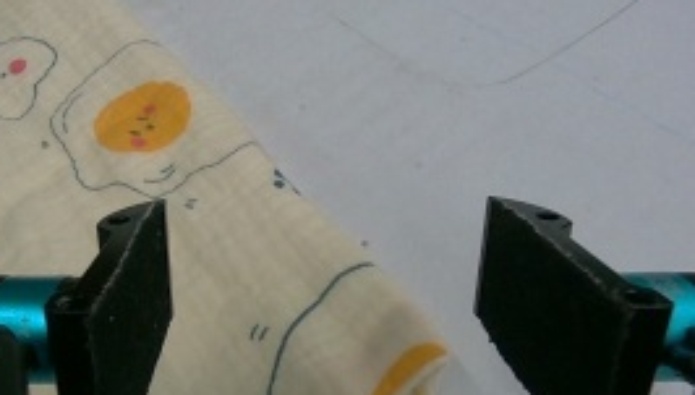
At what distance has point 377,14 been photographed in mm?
244

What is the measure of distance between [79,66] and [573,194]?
19.2cm

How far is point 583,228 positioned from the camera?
175 mm

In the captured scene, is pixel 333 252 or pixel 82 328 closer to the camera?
pixel 82 328

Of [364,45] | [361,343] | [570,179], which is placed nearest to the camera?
[361,343]

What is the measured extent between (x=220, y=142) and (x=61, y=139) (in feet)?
0.238

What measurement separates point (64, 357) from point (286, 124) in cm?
15.2

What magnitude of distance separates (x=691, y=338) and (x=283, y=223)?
10.8cm

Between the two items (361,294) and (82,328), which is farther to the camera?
(361,294)

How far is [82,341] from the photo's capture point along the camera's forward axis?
6.2cm

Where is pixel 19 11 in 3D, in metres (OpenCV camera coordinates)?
(-0.155, -0.089, 0.253)

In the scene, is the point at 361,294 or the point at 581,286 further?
the point at 361,294

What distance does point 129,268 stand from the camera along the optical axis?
7.8 cm

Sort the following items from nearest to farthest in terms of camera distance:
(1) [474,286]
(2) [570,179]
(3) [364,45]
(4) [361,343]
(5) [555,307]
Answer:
1. (5) [555,307]
2. (4) [361,343]
3. (1) [474,286]
4. (2) [570,179]
5. (3) [364,45]

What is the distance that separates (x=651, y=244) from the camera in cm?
17.0

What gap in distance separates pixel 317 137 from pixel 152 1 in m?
0.125

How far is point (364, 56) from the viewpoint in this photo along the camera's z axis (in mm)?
228

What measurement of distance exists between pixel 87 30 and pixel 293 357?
0.576ft

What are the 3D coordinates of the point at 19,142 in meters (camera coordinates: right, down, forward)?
(-0.130, -0.022, 0.210)

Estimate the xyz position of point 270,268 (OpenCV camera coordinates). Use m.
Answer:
(-0.022, 0.020, 0.162)

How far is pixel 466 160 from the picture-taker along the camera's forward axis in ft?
0.632

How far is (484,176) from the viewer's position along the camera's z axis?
188 millimetres

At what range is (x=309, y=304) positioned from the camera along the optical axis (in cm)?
15.2
